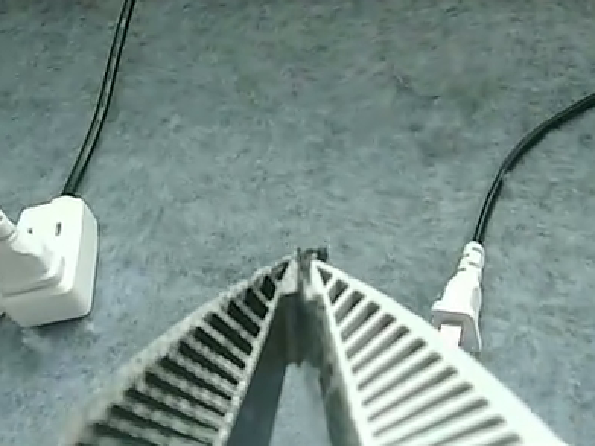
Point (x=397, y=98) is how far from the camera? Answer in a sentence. I'd estimate 31.4 cm.
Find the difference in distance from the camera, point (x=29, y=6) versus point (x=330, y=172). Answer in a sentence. I'd say 12.0 cm.
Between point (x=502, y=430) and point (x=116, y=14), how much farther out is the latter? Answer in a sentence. That's about 31.4 cm.
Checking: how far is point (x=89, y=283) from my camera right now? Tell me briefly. Somewhere near 27.5 cm.
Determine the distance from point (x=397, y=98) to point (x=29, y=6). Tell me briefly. Just about 24.3 cm.
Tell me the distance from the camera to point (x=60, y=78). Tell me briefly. Around 36.8 cm.
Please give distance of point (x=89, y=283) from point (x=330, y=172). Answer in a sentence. That's roughly 10.8 cm.
